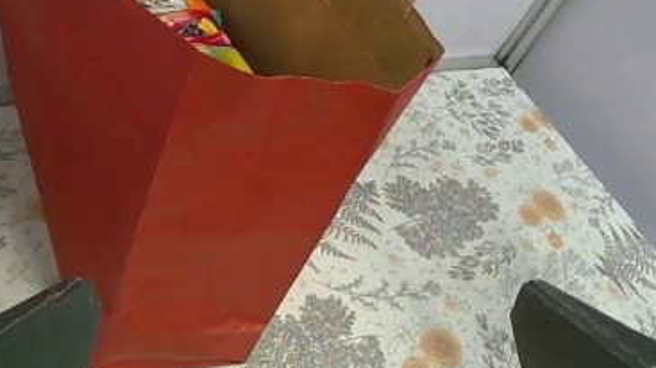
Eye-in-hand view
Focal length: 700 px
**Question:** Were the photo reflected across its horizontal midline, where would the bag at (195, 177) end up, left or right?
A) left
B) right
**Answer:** A

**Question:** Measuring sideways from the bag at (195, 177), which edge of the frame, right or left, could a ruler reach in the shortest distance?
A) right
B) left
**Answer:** B

